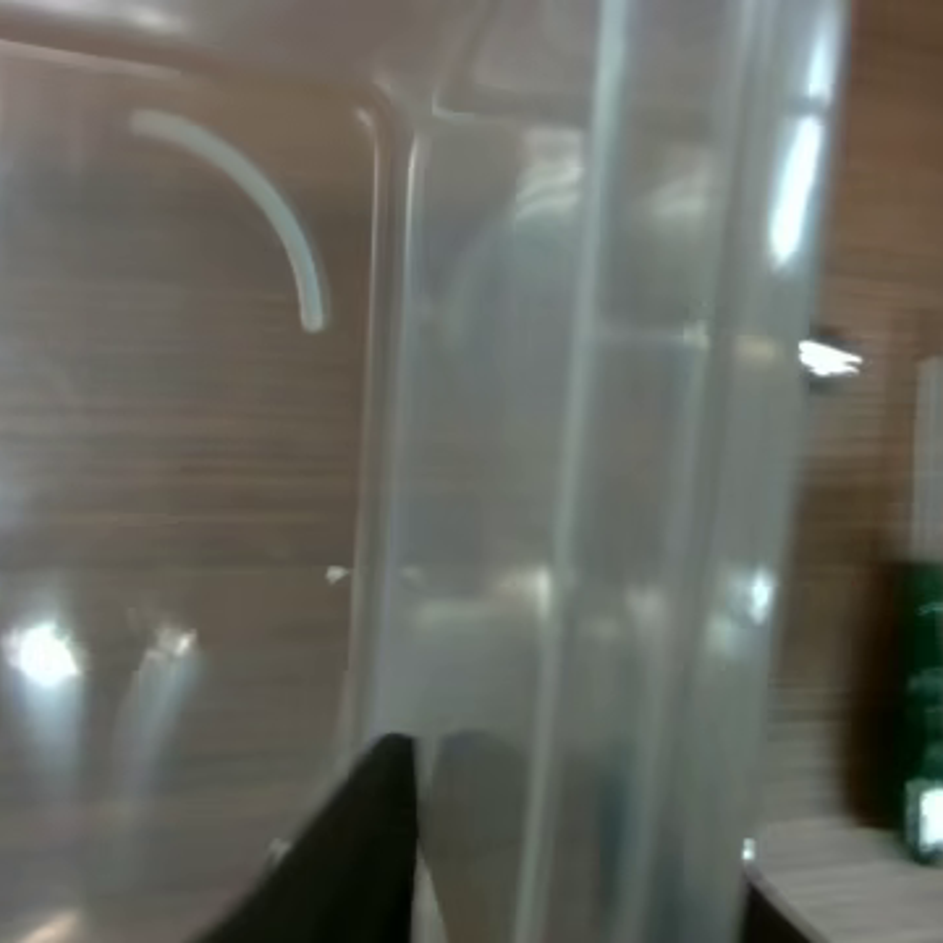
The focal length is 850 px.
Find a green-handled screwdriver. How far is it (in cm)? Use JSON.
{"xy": [931, 776], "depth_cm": 20.1}
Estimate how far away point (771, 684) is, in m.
0.204
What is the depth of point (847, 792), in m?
0.211
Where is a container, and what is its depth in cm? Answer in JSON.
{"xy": [244, 318], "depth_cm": 16.7}
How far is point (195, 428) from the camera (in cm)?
16.4
